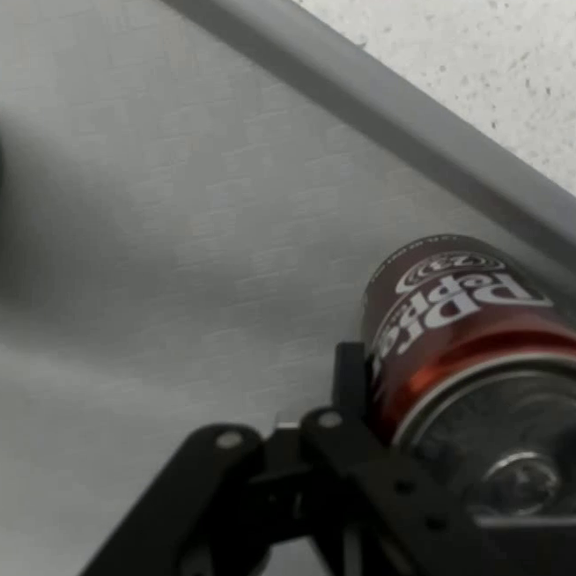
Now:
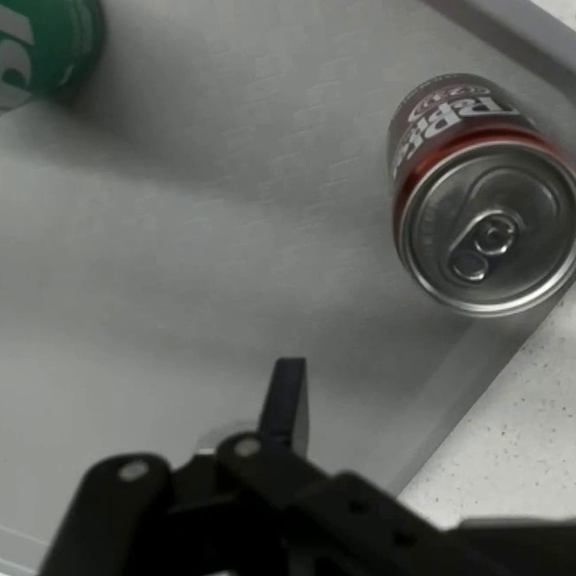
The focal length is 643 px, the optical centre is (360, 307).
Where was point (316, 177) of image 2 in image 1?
[263, 356]
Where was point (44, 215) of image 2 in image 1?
out of view
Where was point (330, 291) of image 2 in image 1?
hidden
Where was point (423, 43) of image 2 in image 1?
[401, 207]
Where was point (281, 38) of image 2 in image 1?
[225, 193]
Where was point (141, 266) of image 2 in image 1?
[32, 456]
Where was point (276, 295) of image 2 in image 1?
hidden
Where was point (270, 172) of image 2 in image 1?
[205, 348]
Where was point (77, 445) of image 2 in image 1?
out of view
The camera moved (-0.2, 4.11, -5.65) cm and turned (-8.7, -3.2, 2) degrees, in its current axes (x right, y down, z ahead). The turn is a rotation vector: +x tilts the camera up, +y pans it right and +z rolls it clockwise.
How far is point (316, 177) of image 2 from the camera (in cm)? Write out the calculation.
Match in image 1: (263, 356)
Lens distortion: small
With the camera's turn undone = (263, 356) rotated by (8.7, 3.2, -2) degrees = (300, 261)
Disparity in y = 261 − 177 = 84 px
Pixels from centre = 261 − 307 = -46 px
Depth = (focal length × move down − pixels from centre × move ahead) / disparity = (643 × 4.11 − (-46) × (-5.65)) / 84 = (2642.73 − 259.9) / 84 = 2382.83 / 84 = 28.4 cm
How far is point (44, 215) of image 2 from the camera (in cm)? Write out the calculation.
Match in image 1: out of view, so can't triangulate
Estimated depth ≈ 29.5 cm
